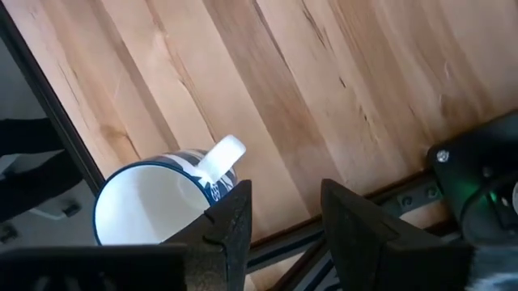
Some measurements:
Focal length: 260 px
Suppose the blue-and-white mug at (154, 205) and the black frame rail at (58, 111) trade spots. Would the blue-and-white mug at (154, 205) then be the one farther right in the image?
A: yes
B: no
B

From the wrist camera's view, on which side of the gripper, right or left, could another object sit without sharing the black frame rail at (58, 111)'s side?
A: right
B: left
A

